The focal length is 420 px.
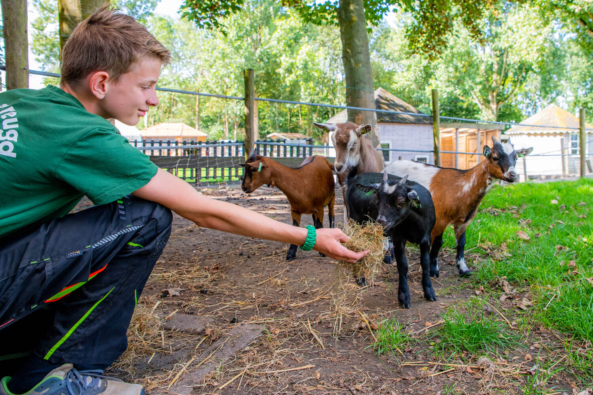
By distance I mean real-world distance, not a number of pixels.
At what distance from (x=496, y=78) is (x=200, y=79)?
25.3m

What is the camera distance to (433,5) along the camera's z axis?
10.3m

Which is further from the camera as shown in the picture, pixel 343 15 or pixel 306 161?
pixel 343 15

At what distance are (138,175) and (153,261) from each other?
478 millimetres

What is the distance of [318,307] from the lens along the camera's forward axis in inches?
118

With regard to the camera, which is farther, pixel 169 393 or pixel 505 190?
pixel 505 190

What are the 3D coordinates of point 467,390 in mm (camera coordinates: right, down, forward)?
(823, 929, 1994)

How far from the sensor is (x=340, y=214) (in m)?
6.79

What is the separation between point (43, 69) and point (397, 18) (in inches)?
1087

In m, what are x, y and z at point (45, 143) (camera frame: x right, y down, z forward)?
(-0.90, -0.19, 1.48)

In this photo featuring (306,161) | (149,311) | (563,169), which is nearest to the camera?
(149,311)

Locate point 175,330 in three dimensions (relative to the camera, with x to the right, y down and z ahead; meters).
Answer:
(-0.77, 0.85, 2.65)

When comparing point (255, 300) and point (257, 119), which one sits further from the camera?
point (257, 119)

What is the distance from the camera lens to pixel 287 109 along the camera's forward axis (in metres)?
39.7

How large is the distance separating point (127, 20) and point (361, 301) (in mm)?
2385

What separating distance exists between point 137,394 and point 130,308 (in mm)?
366

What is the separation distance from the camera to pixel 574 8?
14977mm

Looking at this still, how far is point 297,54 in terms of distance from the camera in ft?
101

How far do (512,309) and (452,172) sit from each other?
1.83m

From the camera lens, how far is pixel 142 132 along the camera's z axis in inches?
1576

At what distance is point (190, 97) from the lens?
1772 inches

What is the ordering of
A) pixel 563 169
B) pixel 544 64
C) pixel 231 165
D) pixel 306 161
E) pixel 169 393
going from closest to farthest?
1. pixel 169 393
2. pixel 306 161
3. pixel 231 165
4. pixel 563 169
5. pixel 544 64

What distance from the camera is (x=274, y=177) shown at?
15.4 feet
